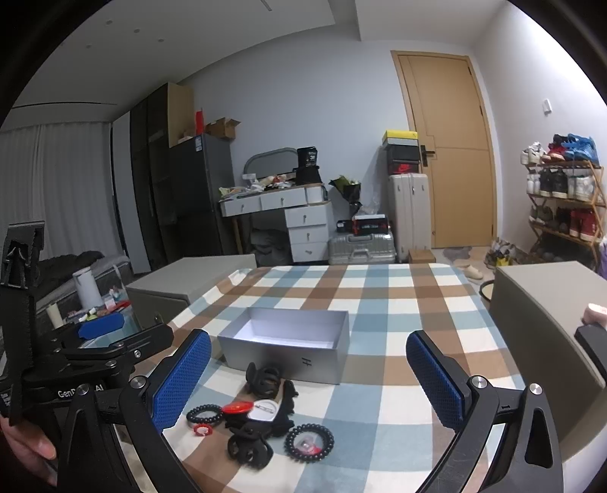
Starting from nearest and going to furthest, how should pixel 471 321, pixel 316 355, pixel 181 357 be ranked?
pixel 181 357
pixel 316 355
pixel 471 321

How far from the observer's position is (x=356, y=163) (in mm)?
2054

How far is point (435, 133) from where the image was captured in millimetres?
1764

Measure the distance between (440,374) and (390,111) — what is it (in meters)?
2.39

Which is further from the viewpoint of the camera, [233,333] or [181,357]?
[233,333]

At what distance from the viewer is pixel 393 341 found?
0.35m

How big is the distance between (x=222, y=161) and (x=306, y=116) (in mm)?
964

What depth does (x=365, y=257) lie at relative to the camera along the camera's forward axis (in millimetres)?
1594

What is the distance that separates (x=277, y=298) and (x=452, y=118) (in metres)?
2.38

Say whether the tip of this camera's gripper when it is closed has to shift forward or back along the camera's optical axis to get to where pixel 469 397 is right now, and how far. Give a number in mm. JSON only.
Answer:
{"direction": "back", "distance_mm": 73}

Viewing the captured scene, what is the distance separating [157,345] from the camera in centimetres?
12.8

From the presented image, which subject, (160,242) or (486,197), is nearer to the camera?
(486,197)

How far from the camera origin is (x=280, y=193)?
183.1 centimetres

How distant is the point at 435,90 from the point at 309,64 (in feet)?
4.33

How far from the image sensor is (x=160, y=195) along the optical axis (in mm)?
2189

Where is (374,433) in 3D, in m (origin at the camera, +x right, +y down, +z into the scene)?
(0.070, 0.186, 0.199)

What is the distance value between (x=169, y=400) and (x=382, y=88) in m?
2.53

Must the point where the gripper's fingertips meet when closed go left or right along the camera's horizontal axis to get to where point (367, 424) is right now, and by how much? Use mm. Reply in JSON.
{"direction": "right", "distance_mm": 64}

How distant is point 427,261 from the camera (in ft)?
4.71

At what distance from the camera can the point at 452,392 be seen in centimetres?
6.2

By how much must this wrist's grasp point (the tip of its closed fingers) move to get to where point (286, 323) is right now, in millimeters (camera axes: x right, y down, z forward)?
(-41, 66, 261)

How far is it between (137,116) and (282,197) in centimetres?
238.0

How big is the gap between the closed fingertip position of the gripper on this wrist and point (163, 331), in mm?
106

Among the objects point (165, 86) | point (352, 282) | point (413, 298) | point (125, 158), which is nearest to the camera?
point (413, 298)

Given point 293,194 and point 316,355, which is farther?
point 293,194

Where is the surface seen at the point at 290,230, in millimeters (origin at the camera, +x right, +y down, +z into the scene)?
(-161, -279, 1938)

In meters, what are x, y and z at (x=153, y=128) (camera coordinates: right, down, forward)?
(-1.825, -1.571, 1.931)
